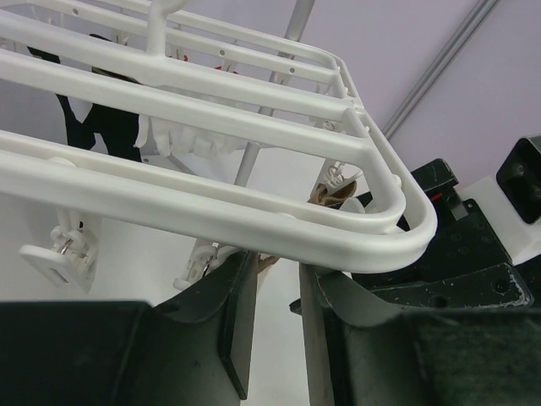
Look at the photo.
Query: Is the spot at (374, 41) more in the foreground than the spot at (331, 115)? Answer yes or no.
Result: no
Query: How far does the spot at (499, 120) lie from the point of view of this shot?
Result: 31.4 in
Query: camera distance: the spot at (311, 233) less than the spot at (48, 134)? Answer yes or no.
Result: yes
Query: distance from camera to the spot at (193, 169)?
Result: 28.7 in
